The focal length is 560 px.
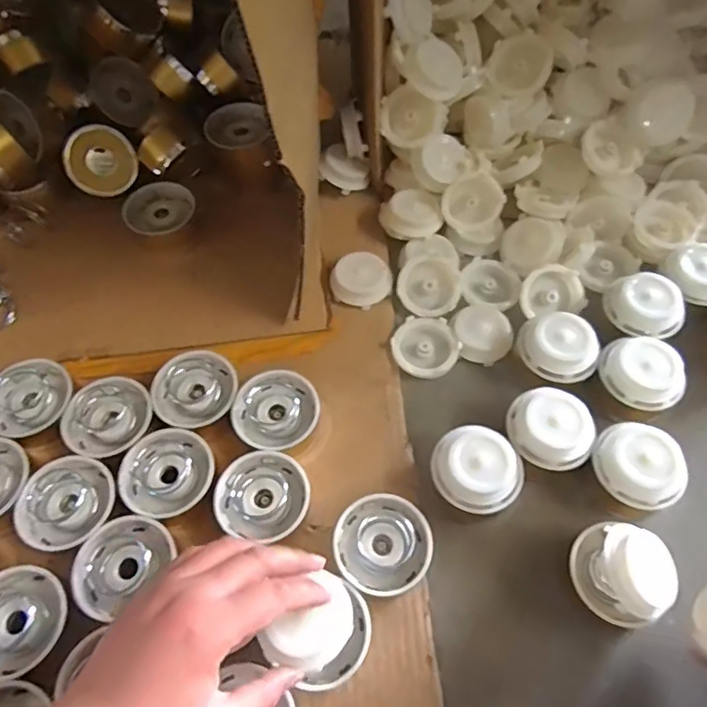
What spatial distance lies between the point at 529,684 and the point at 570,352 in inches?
9.64

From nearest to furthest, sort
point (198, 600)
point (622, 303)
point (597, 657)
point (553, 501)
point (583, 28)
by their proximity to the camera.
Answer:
point (198, 600) < point (597, 657) < point (553, 501) < point (622, 303) < point (583, 28)

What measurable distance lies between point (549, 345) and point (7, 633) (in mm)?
440

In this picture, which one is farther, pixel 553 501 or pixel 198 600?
pixel 553 501

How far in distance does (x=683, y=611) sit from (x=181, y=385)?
1.319 ft

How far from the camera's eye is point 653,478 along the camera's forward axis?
0.399 metres

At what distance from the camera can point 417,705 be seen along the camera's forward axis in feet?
1.208

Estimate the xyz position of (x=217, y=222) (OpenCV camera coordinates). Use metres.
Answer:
(-0.130, -0.126, 0.540)

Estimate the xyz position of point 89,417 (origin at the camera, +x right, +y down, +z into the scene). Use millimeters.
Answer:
(-206, 50, 441)

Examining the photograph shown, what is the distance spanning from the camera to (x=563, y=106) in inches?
21.45

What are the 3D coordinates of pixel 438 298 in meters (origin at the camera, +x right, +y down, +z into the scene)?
(0.079, -0.051, 0.520)

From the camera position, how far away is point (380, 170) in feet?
1.875

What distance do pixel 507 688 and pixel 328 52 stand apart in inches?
29.69

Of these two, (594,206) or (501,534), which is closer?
(501,534)

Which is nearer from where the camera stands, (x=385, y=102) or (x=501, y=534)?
(x=501, y=534)

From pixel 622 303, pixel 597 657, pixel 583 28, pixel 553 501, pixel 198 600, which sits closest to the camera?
pixel 198 600

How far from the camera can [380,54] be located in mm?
505

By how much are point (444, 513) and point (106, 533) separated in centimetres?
24.5

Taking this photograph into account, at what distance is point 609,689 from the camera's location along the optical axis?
36.7 centimetres

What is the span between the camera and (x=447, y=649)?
0.398 meters

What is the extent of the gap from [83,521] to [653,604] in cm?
39.6

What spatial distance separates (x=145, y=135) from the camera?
21.83 inches

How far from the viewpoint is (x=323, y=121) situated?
0.544m
